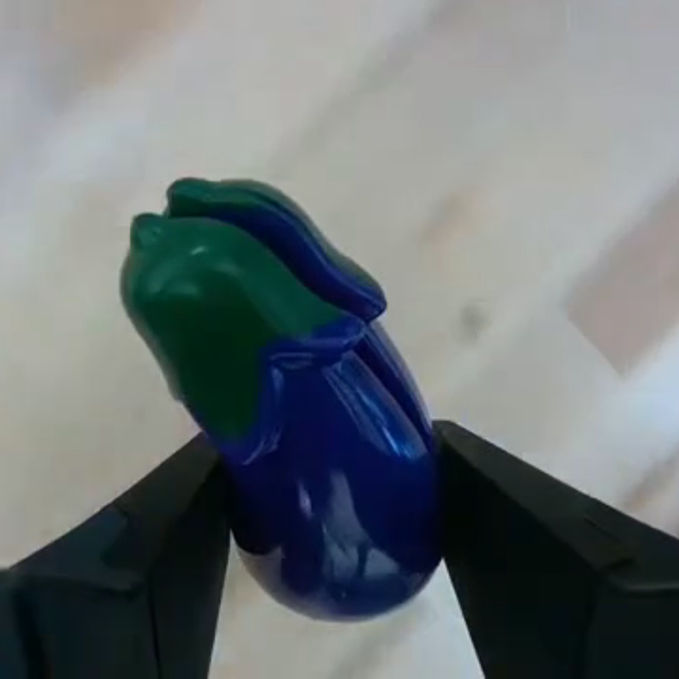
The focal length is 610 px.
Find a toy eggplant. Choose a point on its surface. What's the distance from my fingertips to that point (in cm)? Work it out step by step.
Where the fingertips would meet: at (328, 453), depth: about 11.0 cm
Toy eggplant: at (255, 304), depth: about 6.4 cm
Ahead = object depth - fingertip depth = 6.4 - 11.0 = -4.6 cm
Right of the fingertips: about -1.2 cm
Down from the fingertips: about -2.3 cm
Total distance = sqrt(ahead^2 + right^2 + down^2) = sqrt((-4.6)^2 + (-1.2)^2 + (-2.3)^2) = 5.3 cm
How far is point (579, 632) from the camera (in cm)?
6.2
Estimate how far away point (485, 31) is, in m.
0.18
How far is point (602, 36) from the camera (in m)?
0.18
